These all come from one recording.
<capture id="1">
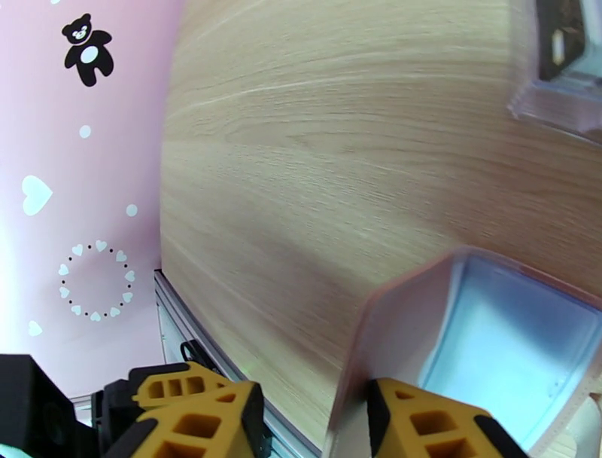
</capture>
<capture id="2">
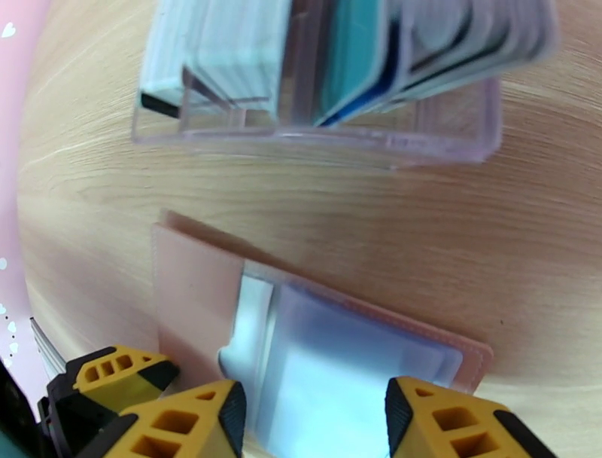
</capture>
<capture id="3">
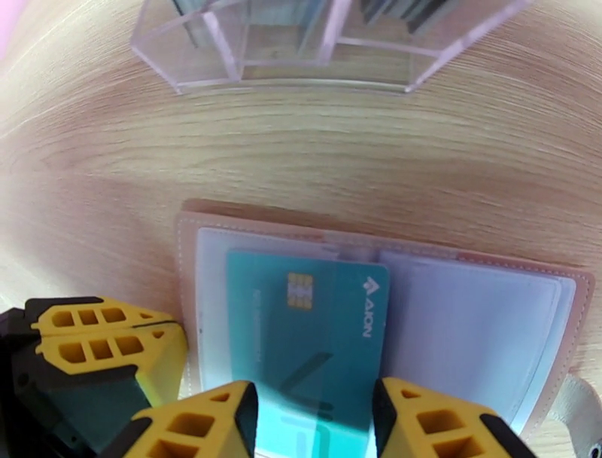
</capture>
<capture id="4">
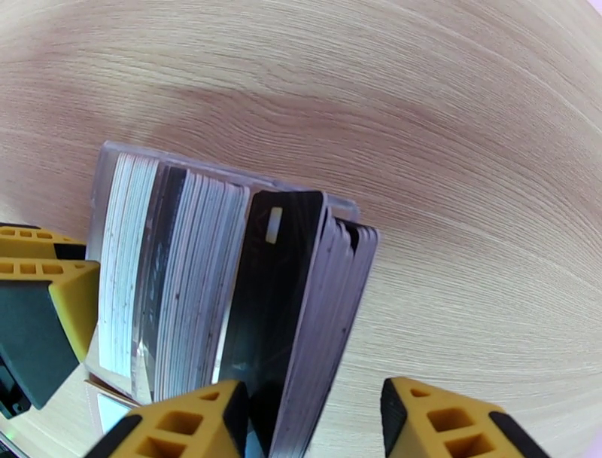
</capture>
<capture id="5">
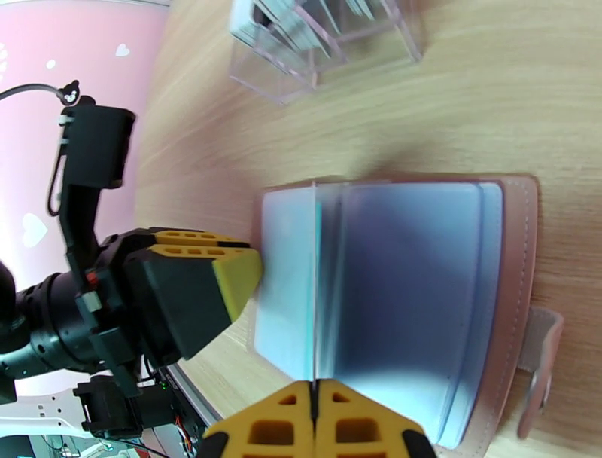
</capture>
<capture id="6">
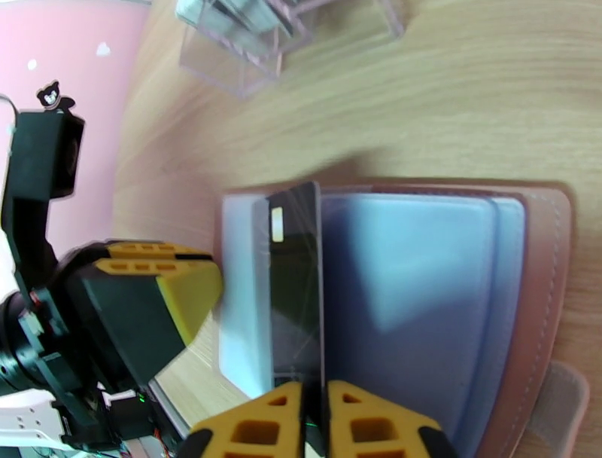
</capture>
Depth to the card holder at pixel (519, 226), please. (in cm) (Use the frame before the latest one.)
Around 8.6 centimeters.
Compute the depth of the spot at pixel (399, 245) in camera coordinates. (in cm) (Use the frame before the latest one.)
The camera is 11.7 centimeters from the spot at pixel (399, 245).
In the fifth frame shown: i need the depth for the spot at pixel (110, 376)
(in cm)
32.5 centimeters.
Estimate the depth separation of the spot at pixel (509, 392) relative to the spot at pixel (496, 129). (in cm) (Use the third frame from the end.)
Roughly 2.6 centimeters.
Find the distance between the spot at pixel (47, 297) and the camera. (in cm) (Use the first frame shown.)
I'd say 42.0 centimeters.
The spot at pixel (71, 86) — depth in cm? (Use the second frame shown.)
Somewhere near 19.2 centimeters.
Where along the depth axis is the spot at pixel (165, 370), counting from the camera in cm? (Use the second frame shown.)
Its depth is about 15.7 centimeters.
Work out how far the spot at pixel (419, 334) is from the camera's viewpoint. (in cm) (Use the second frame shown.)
It's roughly 10.4 centimeters from the lens.
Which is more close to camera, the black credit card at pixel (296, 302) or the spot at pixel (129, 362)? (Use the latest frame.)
That's the black credit card at pixel (296, 302).
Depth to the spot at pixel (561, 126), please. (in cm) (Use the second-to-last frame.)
The camera is 7.1 centimeters from the spot at pixel (561, 126).
